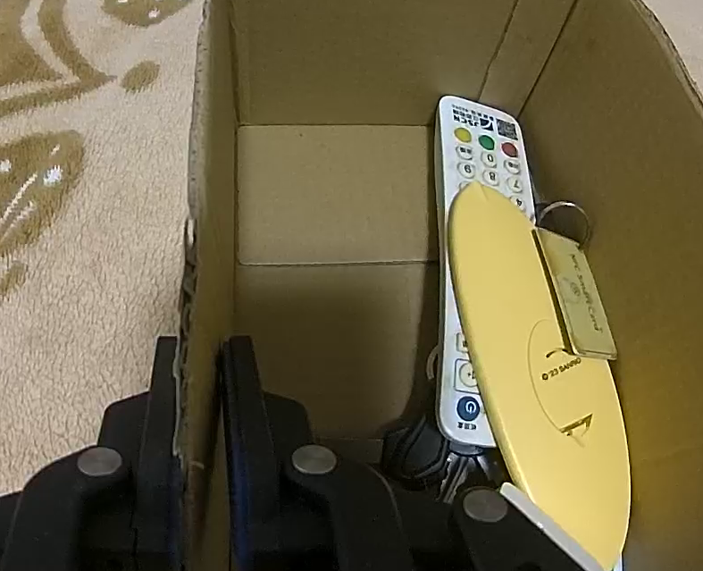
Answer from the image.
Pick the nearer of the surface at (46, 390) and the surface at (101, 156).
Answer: The surface at (46, 390)
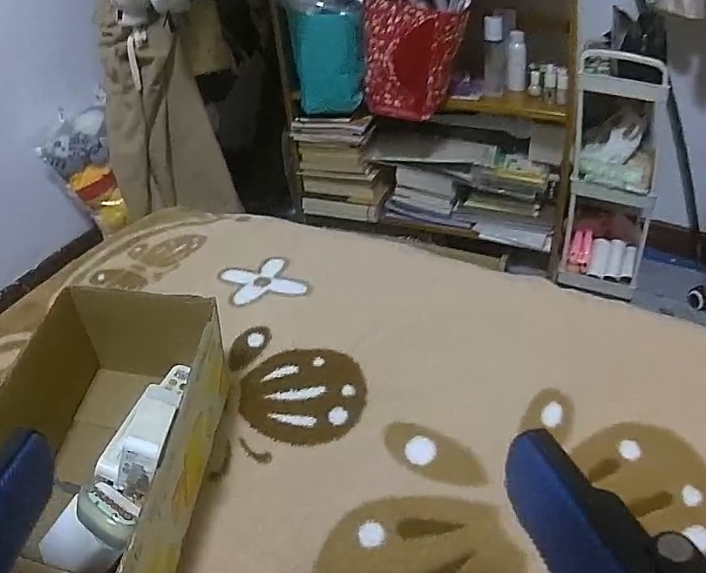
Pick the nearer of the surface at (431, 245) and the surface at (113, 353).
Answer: The surface at (113, 353)
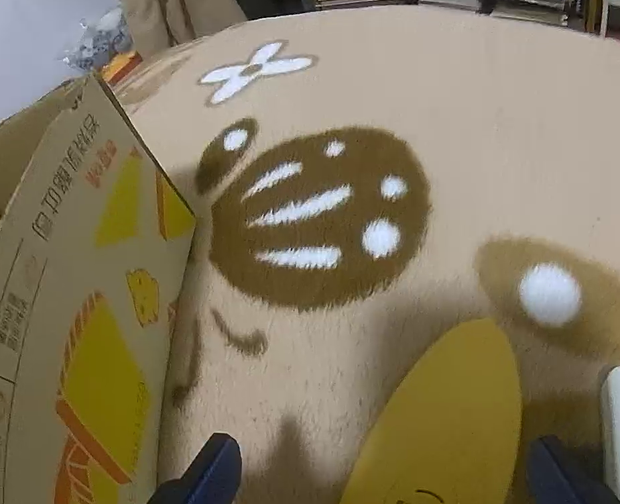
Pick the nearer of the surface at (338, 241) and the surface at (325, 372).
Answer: The surface at (325, 372)
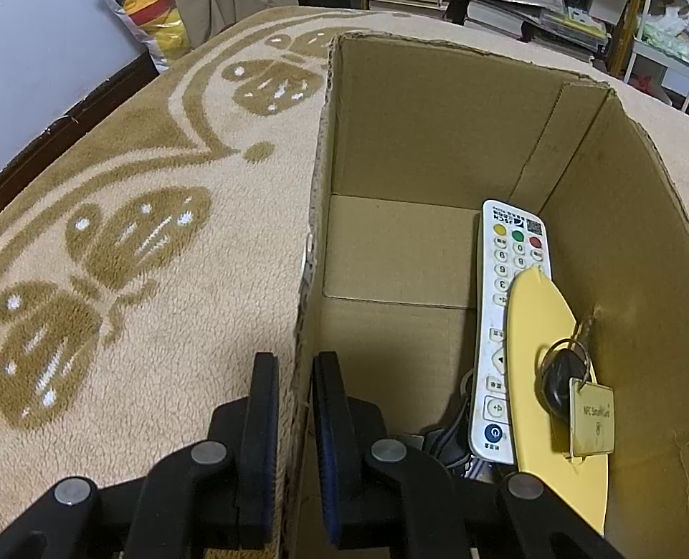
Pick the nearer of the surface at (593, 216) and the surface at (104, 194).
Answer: The surface at (593, 216)
